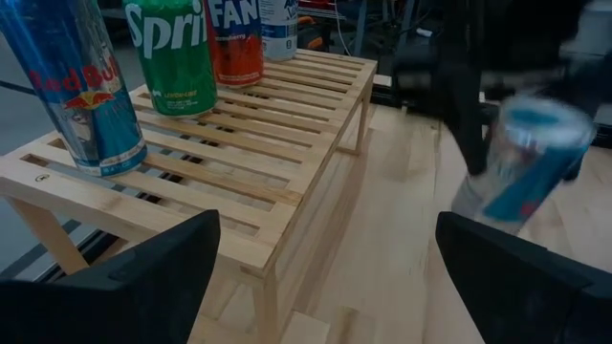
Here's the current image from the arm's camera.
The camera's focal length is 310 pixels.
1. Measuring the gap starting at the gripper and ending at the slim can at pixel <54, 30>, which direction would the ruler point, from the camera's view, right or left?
Left.
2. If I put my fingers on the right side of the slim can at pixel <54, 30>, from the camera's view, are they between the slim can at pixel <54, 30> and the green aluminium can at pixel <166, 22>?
Yes.
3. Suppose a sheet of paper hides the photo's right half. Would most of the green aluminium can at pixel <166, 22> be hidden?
No.
